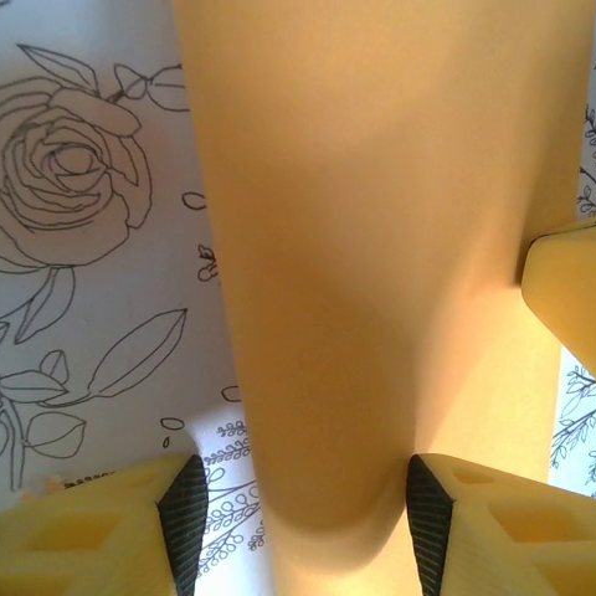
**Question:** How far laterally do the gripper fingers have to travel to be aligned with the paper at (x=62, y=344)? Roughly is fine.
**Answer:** left 0.04 meters

